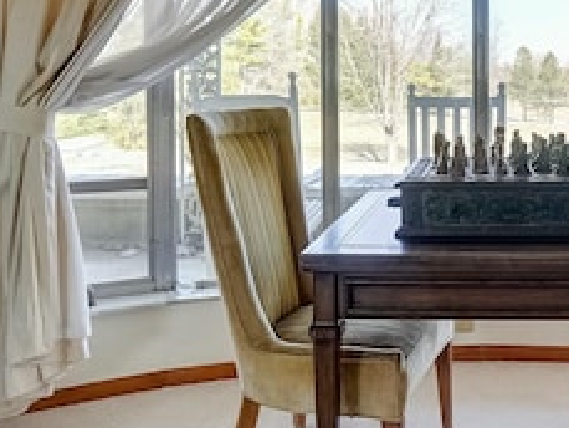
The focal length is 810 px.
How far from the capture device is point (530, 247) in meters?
1.74

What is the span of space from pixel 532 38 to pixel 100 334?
198 centimetres

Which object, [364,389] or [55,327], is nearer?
[364,389]

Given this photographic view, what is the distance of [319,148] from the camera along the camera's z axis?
3376 mm

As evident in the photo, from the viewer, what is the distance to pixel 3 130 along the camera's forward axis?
2.78 m

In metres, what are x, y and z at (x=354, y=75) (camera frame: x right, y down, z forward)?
(0.28, -0.56, 3.32)

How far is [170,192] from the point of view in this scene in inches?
131

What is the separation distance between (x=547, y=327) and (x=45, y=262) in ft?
6.04

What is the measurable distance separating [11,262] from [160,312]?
65cm

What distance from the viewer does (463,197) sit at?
1.82 meters

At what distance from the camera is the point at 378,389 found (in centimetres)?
195

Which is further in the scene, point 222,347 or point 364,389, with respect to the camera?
point 222,347

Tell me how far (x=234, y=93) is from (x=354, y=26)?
54cm

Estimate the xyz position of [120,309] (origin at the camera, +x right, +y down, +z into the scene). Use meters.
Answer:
(-0.56, 0.33, 3.26)

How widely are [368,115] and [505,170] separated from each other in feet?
4.91

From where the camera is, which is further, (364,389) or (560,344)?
(560,344)

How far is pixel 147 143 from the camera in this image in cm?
328

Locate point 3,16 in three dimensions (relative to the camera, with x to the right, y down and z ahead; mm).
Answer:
(-842, -624, 2737)

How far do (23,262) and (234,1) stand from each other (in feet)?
3.53

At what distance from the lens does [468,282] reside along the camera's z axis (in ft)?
5.67

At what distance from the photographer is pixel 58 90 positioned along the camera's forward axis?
2746 millimetres
